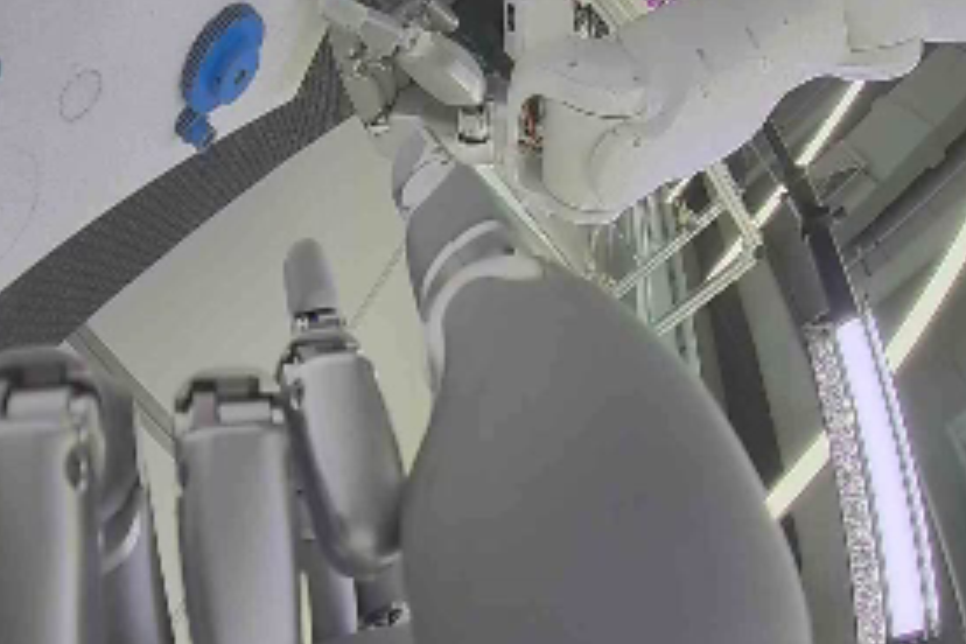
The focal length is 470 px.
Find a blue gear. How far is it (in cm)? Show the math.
Location: (222, 64)
Endpoints: (191, 107), (256, 11)
Size in the image = sqrt((256 - 191)^2 + (107 - 11)^2) = 116 px
True size: about 6.1 cm
Distance = focal length * true size / size in the image = 470 * 6.1 / 116 = 24.7 cm
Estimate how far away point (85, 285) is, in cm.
29.2
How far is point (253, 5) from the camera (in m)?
0.26
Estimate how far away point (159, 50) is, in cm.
20.7
